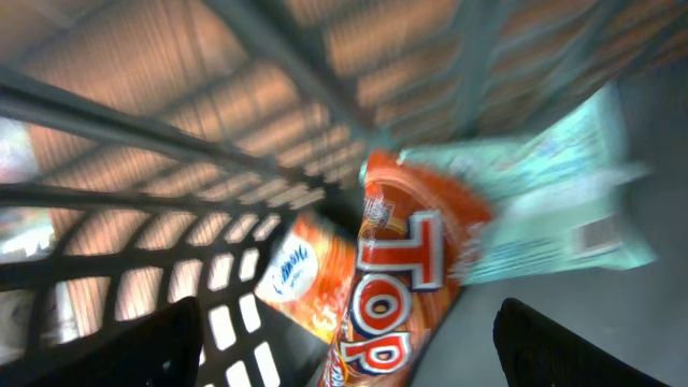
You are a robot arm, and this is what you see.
Query: What move in the plane perpendicular to the gripper's axis makes the tool tip face the teal packet at [550, 176] head-on?
A: left by 88mm, up by 14mm B: right by 88mm, up by 14mm
Result: B: right by 88mm, up by 14mm
Query: Please estimate how far the teal packet at [550, 176] lies ahead of the gripper tips along its pointing axis.
A: 66mm B: 18mm C: 34mm
Result: A: 66mm
Query: Find the distance between the glossy orange packet at [304, 285] and the camera.
A: 184mm B: 345mm
Result: A: 184mm
Query: Does the glossy orange packet at [304, 285] lie on the left-hand or right-hand side of the gripper?
A: right B: left
Result: B: left
